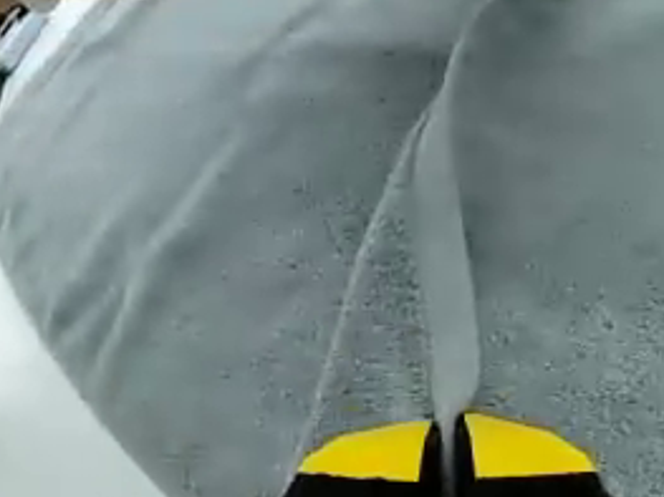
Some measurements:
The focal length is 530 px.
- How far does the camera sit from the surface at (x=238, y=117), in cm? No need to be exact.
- 23 cm.
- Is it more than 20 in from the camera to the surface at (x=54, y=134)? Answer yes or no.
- No.
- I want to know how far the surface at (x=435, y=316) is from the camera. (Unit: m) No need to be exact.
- 0.13 m.
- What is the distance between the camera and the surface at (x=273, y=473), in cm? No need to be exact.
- 14 cm.
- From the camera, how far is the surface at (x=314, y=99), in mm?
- 207 mm.
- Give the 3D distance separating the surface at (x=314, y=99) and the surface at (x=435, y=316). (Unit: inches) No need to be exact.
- 4 in.
